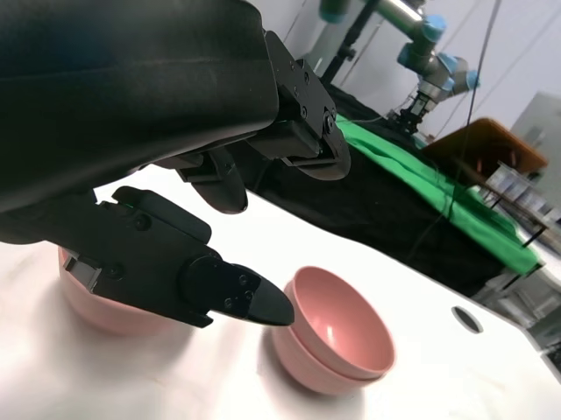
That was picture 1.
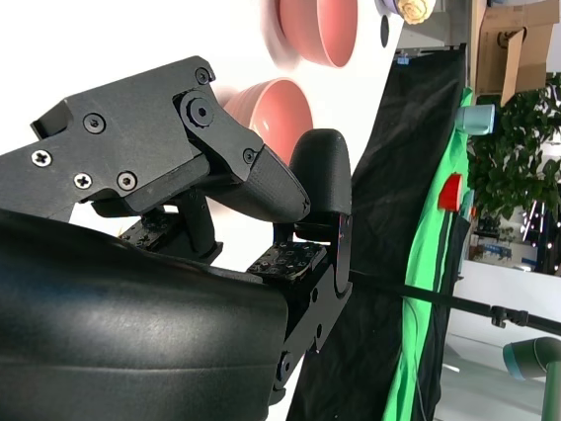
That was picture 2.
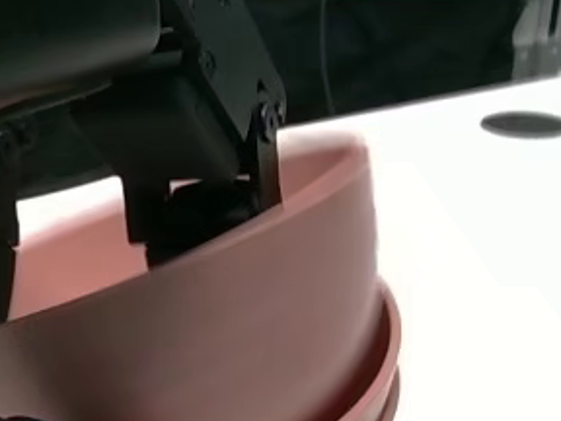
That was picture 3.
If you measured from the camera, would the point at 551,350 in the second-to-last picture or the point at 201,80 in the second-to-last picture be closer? the point at 201,80 in the second-to-last picture
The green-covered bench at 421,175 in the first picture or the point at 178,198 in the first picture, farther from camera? the green-covered bench at 421,175 in the first picture
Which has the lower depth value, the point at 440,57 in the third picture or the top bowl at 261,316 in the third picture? the top bowl at 261,316 in the third picture
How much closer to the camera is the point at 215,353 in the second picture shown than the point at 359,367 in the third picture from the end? 8.0 inches
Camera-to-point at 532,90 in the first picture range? ~70.6 inches
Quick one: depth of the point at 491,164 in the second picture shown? ~114.9 inches
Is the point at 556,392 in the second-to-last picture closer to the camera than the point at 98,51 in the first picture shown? no
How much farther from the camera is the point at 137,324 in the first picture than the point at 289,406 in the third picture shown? 4.0 inches
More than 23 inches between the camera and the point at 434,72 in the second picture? yes
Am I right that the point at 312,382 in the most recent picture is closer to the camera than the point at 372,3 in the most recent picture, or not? yes
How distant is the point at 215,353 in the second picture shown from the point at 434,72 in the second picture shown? ~41.4 inches
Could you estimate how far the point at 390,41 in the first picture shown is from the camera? ~62.8 inches
